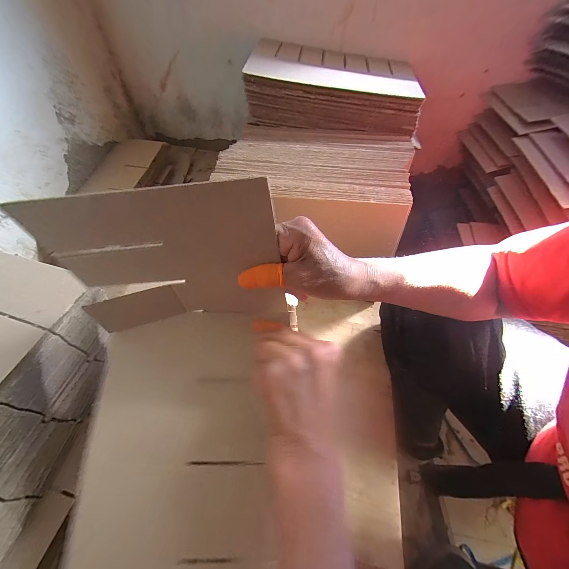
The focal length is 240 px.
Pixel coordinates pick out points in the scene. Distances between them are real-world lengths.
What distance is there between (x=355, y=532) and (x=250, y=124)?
0.709m

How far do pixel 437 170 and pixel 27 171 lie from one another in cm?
104.0

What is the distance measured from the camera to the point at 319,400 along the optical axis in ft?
0.647

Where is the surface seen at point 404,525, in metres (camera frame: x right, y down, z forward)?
(0.290, 0.582, 0.584)

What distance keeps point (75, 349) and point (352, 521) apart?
43.0 cm

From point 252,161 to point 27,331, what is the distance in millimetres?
398

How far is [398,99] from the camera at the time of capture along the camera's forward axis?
1.475ft

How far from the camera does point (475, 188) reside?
0.766 m

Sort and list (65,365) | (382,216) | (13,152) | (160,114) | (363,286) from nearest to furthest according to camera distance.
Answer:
(363,286) → (65,365) → (382,216) → (13,152) → (160,114)

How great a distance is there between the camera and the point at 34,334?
9.95 inches

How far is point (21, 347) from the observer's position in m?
0.247

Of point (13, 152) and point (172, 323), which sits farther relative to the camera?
point (13, 152)

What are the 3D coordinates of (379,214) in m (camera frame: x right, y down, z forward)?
(0.159, -0.117, 0.404)

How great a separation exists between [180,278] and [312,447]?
191 mm

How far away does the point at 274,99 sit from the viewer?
472 mm

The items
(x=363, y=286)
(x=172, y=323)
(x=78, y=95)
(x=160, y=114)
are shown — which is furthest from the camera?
(x=160, y=114)

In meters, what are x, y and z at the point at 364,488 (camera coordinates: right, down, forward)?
(0.114, 0.290, 0.344)

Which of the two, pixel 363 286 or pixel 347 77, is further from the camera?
pixel 347 77

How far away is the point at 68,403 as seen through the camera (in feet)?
1.016

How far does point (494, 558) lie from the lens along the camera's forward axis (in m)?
0.538

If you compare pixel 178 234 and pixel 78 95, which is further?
pixel 78 95

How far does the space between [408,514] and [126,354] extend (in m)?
0.761

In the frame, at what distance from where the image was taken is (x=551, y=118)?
0.440m
